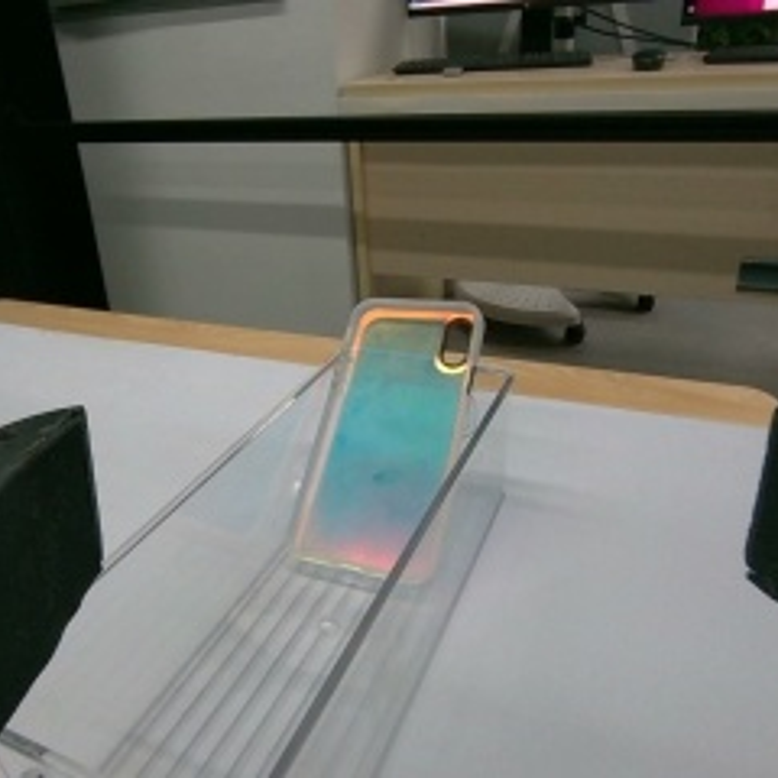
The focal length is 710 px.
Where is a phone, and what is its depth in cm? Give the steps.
Pixel: (387, 448)
Endpoints: (352, 568), (426, 303)
Apparent size = √((426 − 352)² + (568 − 303)²) = 275 px
True size ≈ 14.3 cm
Depth = focal length × true size / apparent size = 710 × 14.3 / 275 = 36.9 cm
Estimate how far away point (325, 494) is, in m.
0.353
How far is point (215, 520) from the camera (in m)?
0.297
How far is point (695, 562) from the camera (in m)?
0.323
